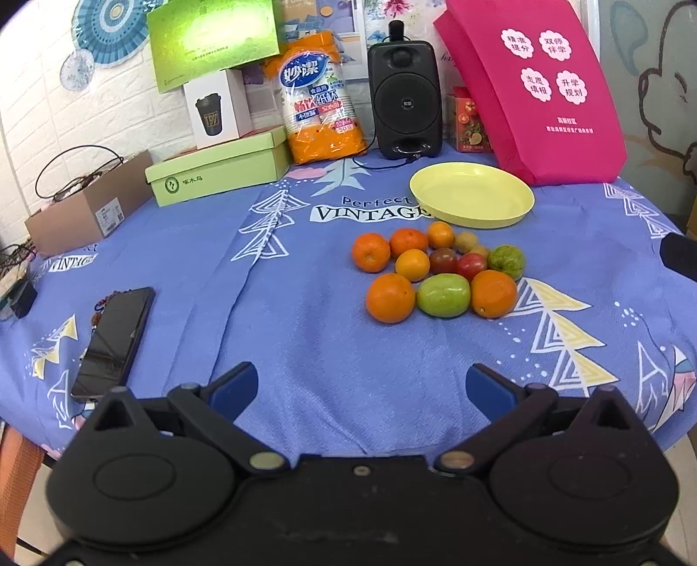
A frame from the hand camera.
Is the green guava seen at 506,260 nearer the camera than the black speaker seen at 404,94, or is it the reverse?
The green guava, I think.

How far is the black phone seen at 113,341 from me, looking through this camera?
Maybe 28.2 cm.

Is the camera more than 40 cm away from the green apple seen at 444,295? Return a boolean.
False

